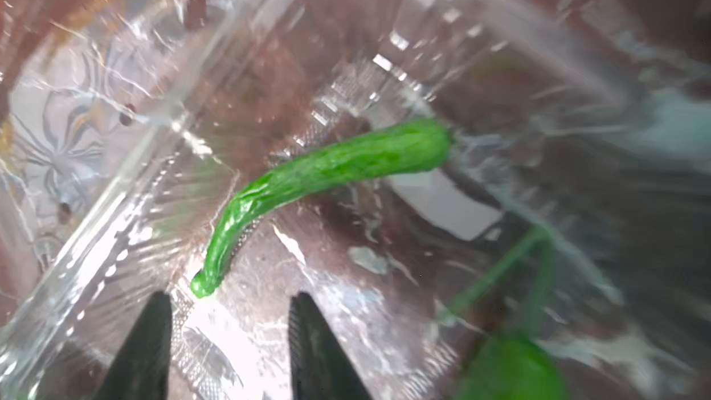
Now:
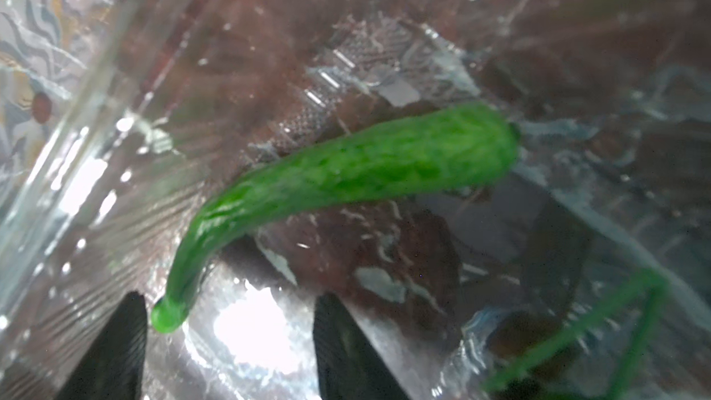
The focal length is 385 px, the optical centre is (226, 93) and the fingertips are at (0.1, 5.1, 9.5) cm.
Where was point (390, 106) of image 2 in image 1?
[372, 126]
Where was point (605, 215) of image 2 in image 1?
[522, 203]
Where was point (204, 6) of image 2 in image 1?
[243, 54]
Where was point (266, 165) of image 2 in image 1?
[284, 163]
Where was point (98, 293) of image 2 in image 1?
[144, 274]
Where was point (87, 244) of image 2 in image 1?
[142, 232]
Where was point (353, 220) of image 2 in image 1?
[347, 210]
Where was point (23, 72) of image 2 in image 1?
[100, 97]
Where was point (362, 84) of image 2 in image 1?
[352, 109]
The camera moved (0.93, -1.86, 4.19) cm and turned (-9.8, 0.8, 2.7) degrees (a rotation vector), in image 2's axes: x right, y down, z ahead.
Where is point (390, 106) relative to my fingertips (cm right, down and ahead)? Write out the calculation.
In image 1: (372, 126)
Lens distortion: small
Without the rotation = (372, 126) rotated by (9.8, -0.8, -2.7) degrees = (366, 53)
Shift in y = 53 − 106 = -53 px
Pixels from centre = 53 − 93 = -40 px
Depth = (focal length × move down − pixels from centre × move ahead) / shift = (385 × (-1.86) − (-40) × 4.19) / (-53) = (-716.1 − (-167.6)) / (-53) = -548.5 / (-53) = 10.3 cm
Right of the camera = (x − centre x) × depth / focal length = (390 − 226) × 10.3 / 385 = 4.4 cm
Down from the camera = (y − centre y) × depth / focal length = (106 − 93) × 10.3 / 385 = 0.3 cm
Offset = (right, down, depth) − fingertips = (4.4, 0.3, 10.3) − (0.1, 5.1, 9.5) = (4.3, -4.8, 0.8) cm
Between the fingers? no
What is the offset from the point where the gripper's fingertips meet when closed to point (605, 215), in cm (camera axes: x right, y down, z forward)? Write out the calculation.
In image 1: (522, 203)
Lens distortion: small
Without the rotation = (522, 203) rotated by (9.8, -0.8, -2.7) degrees = (508, 121)
Shift in x = 508 − 605 = -97 px
Pixels from centre = 508 − 226 = 282 px
Depth = (focal length × move right − pixels from centre × move ahead) / shift = (385 × 0.93 − 282 × 4.19) / (-97) = (358.05 − 1181.58) / (-97) = -823.53 / (-97) = 8.5 cm
Right of the camera ≈ 8.4 cm
Down from the camera ≈ 2.5 cm
Offset = (right, down, depth) − fingertips = (8.4, 2.5, 8.5) − (0.1, 5.1, 9.5) = (8.3, -2.6, -1.0) cm
Between the fingers? no
